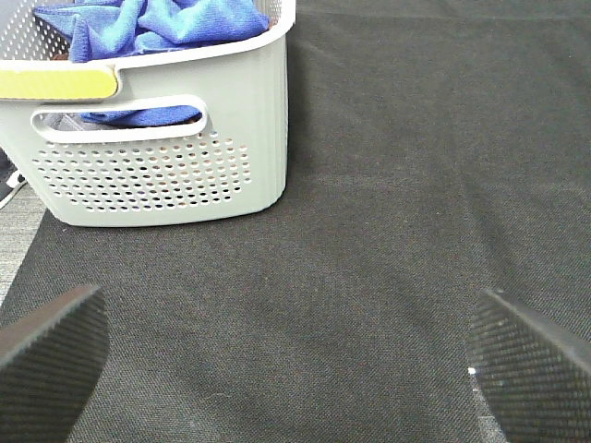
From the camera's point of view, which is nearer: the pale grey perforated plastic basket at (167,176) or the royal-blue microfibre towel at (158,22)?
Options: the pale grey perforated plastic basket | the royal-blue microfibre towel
the pale grey perforated plastic basket
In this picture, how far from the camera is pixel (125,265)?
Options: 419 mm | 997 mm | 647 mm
419 mm
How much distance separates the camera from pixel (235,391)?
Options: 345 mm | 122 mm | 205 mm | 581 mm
345 mm
